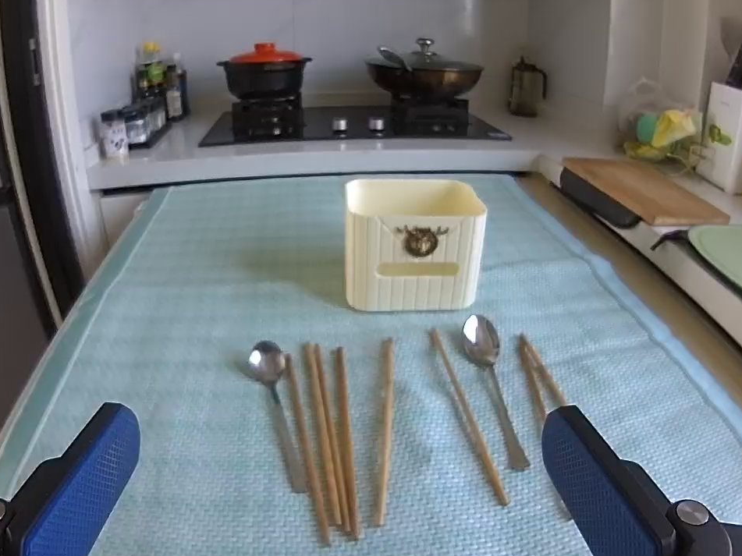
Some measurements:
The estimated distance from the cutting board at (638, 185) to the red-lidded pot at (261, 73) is 88.6 cm.
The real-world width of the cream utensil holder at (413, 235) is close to 15.6 cm.
